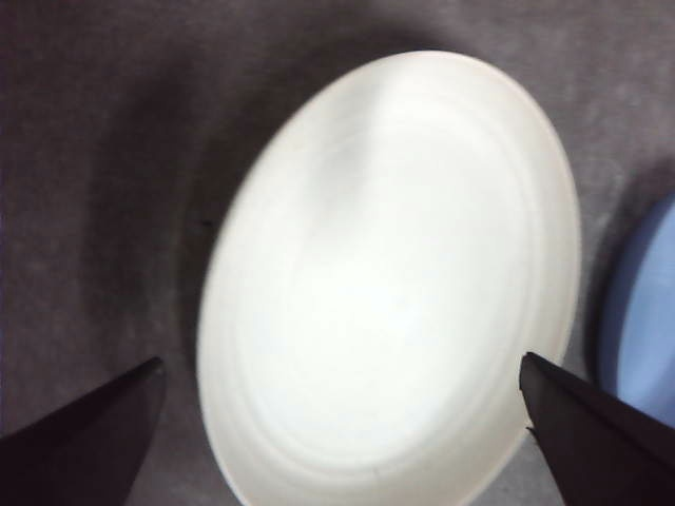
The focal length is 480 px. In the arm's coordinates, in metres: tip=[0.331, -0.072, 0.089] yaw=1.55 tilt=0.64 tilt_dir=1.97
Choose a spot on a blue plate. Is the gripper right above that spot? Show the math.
Blue plate: at (648, 307)
Where the gripper would land: (248, 318)
Gap right in the picture ≈ 0.313 m
Gap up in the picture ≈ -0.038 m (measured in the arm's xy plane; from this camera angle, the point appears above the landing spot)
Picture right, in the arm's axes = (cos(yaw), sin(yaw)) = (cos(1.55), sin(1.55)) = (0.021, 1.000)
Picture up, in the arm's axes = (-sin(yaw), cos(yaw)) = (-1.000, 0.021)
Move = gap right × picture right + gap up × picture up = 0.313 × (0.021, 1.000) + (-0.038) × (-1.000, 0.021) = (0.045, 0.312) m
Target = tip + move = (0.331, -0.072) + (0.045, 0.312) = (0.376, 0.240) m
Distance to move = √(0.045² + 0.312²) = 0.315 m
Lined up (within 0.02 m)? 0.315 ≥ 0.02, so no
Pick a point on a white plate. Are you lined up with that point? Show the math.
White plate: at (390, 286)
Where the gripper would land: (248, 318)
Gap right in the picture ≈ 0.070 m
Gap up in the picture ≈ 0.004 m
Picture right, in the arm's axes = (cos(yaw), sin(yaw)) = (cos(1.55), sin(1.55)) = (0.021, 1.000)
Picture up, in the arm's axes = (-sin(yaw), cos(yaw)) = (-1.000, 0.021)
Move = gap right × picture right + gap up × picture up = 0.070 × (0.021, 1.000) + 0.004 × (-1.000, 0.021) = (-0.003, 0.070) m
Target = tip + move = (0.331, -0.072) + (-0.003, 0.070) = (0.328, -0.002) m
Distance to move = √((-0.003)² + 0.070²) = 0.070 m
Lined up (within 0.02 m)? 0.070 ≥ 0.02, so no
